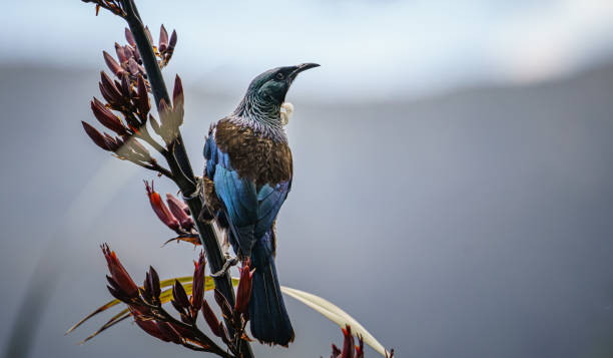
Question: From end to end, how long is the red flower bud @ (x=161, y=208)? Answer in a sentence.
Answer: The actual length of the red flower bud @ (x=161, y=208) is close to 5.8 cm.

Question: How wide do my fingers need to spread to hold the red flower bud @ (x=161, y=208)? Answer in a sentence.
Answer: From the image, the width of the red flower bud @ (x=161, y=208) is estimated at 1.3 cm.

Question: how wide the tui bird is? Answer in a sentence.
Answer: The tui bird is approximately 8.8 cm in width.

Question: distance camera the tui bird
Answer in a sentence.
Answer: In this image, the depth of the tui bird is roughly 44.3 cm.

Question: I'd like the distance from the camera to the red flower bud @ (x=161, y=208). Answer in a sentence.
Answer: The red flower bud @ (x=161, y=208) is at a depth of 43.7 cm.

